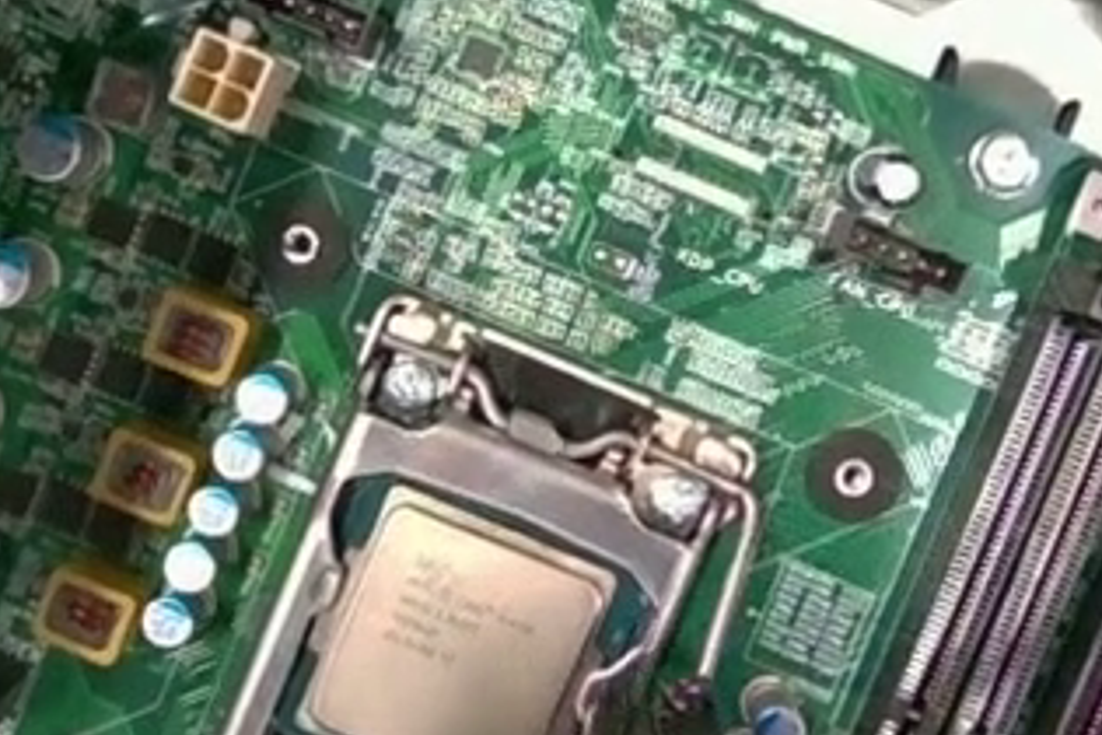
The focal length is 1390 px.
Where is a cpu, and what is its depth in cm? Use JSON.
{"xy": [460, 628], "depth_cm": 16.9}
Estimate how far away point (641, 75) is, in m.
0.175
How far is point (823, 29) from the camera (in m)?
0.183
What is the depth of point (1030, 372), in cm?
17.1
